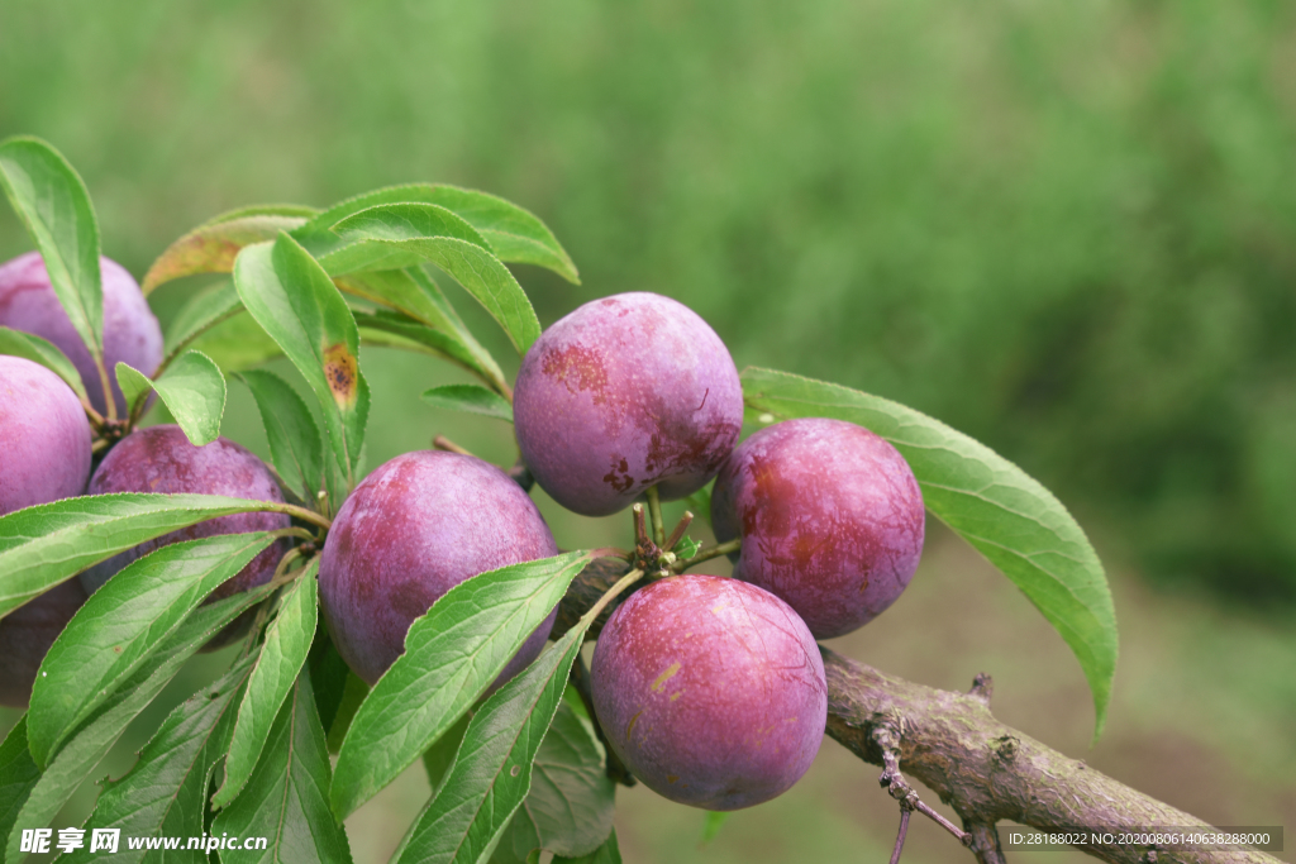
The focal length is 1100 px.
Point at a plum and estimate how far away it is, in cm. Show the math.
Pixel: (423, 552)
Endpoints: (327, 623), (517, 485)
Span in the image = sqrt((517 - 327)**2 + (623 - 485)**2) = 235 px
Actual span ~ 4.2 cm
Distance = focal length * actual span / span in the image = 1100 * 4.2 / 235 = 19.7 cm
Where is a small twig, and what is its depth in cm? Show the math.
Pixel: (903, 786)
Endpoints: (873, 730), (965, 845)
Span in the image = sqrt((965 - 873)**2 + (845 - 730)**2) = 147 px
Actual span ~ 2.6 cm
Distance = focal length * actual span / span in the image = 1100 * 2.6 / 147 = 19.5 cm
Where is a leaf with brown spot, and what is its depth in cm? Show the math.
Pixel: (310, 335)
Endpoints: (266, 246), (357, 478)
Span in the image = sqrt((357 - 266)**2 + (478 - 246)**2) = 249 px
Actual span ~ 4.9 cm
Distance = focal length * actual span / span in the image = 1100 * 4.9 / 249 = 21.6 cm
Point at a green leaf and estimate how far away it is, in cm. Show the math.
Pixel: (978, 510)
Endpoints: (751, 368), (1116, 638)
Span in the image = sqrt((1116 - 751)**2 + (638 - 368)**2) = 454 px
Actual span ~ 9.6 cm
Distance = focal length * actual span / span in the image = 1100 * 9.6 / 454 = 23.3 cm
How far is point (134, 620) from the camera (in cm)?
18.9
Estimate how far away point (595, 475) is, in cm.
20.8
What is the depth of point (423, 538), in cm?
19.5
